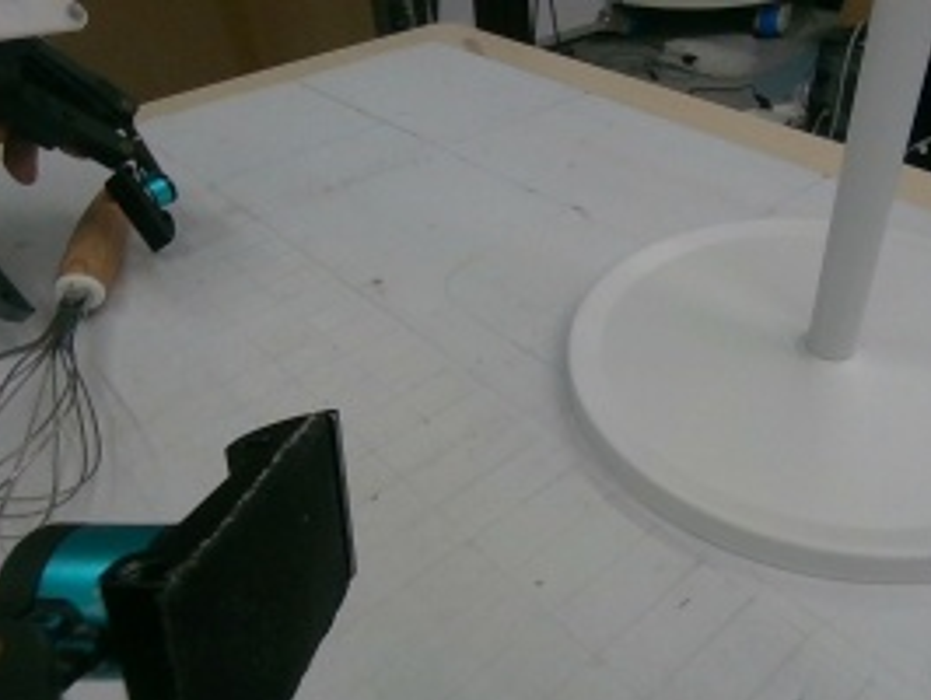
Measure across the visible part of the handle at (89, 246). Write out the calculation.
Real size ≈ 2.6 cm
Endpoints: (70, 238), (121, 261)
Apparent size = sqrt((121 - 70)^2 + (261 - 238)^2) = 56 px
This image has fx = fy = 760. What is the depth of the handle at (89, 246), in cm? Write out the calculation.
Distance from the camera = focal length * real size / apparent size = 760 * 2.6 / 56 = 35.3 cm
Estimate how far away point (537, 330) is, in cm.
33.4
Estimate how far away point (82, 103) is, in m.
0.354
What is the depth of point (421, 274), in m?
0.372
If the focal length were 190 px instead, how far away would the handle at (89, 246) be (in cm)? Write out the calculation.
Distance from the camera = focal length * real size / apparent size = 190 * 2.6 / 56 = 8.8 cm
